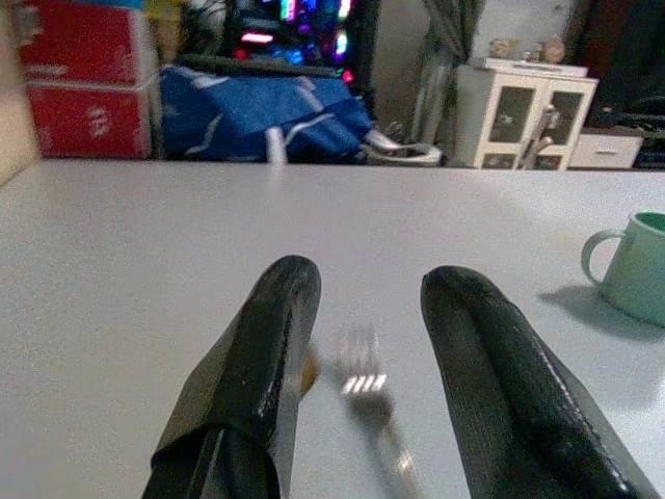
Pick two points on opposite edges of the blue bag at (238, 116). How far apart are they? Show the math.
True size ≈ 38.2 cm
Edges: (162, 110), (372, 127)
Size in pixels = √((372 - 162)² + (127 - 110)²) = 211 px
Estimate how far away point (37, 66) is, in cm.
61.9
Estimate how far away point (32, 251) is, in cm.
36.7
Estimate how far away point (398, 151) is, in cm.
83.3
